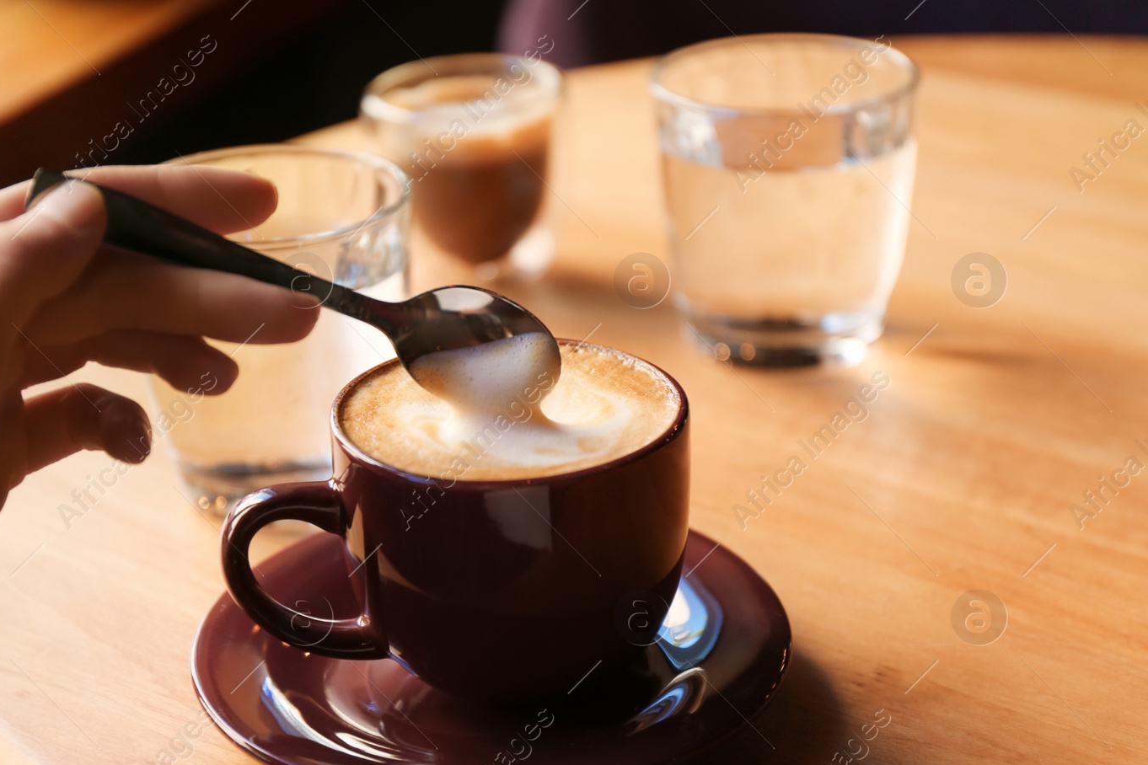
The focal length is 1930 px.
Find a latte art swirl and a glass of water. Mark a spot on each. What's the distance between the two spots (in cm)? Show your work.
Latte art swirl: pixel (512, 417), depth ≈ 47.2 cm
Glass of water: pixel (315, 368), depth ≈ 56.3 cm
Offset in the image plane ≈ 5.8 cm
Depth offset = 56.3 − 47.2 = 9.1 cm
Total distance = √(offset in the image plane² + depth offset²) = √(5.8² + 9.1²) = 10.8 cm
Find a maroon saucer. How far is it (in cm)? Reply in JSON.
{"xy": [491, 741], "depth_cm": 45.2}
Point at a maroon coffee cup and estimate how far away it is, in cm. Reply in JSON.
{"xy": [485, 564], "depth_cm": 44.4}
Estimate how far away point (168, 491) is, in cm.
59.1
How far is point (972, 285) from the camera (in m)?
0.691
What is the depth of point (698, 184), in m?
0.637
